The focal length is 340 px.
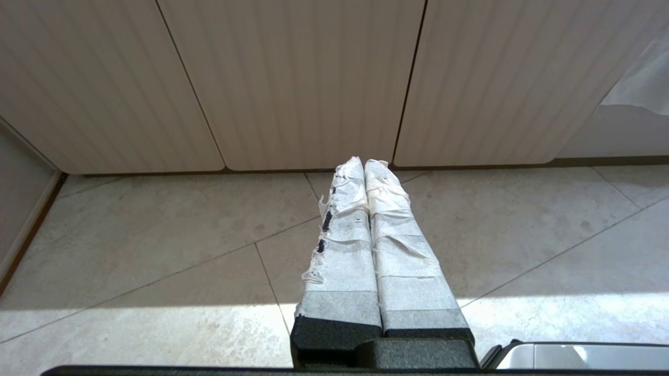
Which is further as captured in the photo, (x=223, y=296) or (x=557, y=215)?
(x=557, y=215)

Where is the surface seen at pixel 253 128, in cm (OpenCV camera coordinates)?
(-18.6, -15.0, 76.4)

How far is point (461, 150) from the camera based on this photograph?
85.5 cm

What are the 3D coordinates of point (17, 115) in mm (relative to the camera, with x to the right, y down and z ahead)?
(-670, -169, 708)

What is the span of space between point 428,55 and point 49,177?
0.986 meters

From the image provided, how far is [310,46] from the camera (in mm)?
601

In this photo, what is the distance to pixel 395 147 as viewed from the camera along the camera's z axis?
840 mm

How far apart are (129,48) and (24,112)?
12.63 inches

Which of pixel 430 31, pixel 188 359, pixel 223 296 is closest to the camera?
pixel 430 31

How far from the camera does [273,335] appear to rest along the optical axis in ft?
2.318

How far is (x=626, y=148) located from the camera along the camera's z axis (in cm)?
88.6

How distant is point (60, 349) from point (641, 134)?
4.623ft

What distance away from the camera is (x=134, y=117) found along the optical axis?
0.725m

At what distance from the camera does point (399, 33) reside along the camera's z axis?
0.586m

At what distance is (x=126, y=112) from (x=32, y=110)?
7.51 inches

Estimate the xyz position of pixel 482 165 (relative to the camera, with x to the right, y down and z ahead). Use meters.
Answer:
(0.414, -0.085, 0.963)

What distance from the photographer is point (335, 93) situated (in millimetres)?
690

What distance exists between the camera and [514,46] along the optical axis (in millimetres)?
613

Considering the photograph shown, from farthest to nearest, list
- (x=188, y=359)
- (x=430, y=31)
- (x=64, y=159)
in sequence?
(x=64, y=159)
(x=188, y=359)
(x=430, y=31)

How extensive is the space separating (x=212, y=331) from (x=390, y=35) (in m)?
0.674

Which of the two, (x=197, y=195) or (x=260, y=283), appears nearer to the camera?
(x=260, y=283)

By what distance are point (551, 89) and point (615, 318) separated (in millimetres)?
506

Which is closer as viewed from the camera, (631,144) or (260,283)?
(260,283)
